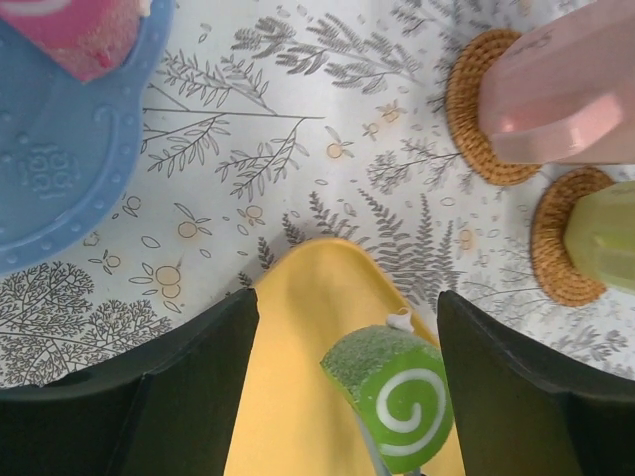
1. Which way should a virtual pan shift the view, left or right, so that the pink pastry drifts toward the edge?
right
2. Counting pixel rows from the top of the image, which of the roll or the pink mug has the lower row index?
the pink mug
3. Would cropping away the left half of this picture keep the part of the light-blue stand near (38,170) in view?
no
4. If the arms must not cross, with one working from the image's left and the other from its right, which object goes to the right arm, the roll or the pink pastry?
the roll
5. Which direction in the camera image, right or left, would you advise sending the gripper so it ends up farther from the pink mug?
left
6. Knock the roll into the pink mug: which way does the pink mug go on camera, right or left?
right
